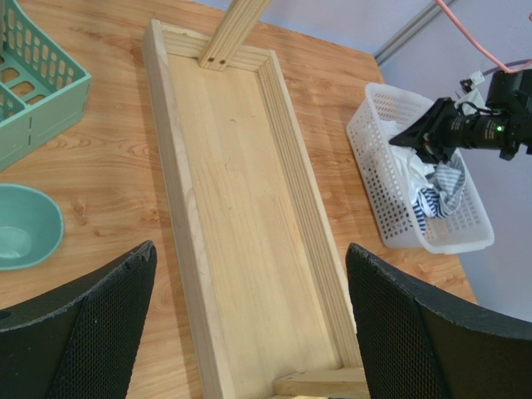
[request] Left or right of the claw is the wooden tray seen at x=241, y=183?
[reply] Left
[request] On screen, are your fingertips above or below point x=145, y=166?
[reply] Below
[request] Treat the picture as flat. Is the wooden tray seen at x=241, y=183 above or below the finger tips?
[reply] Above
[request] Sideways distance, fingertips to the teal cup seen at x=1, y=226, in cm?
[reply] Left by 26.5 cm
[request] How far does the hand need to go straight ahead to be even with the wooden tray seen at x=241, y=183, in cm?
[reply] 30.7 cm
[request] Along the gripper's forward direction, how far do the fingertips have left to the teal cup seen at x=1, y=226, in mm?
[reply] 138 mm
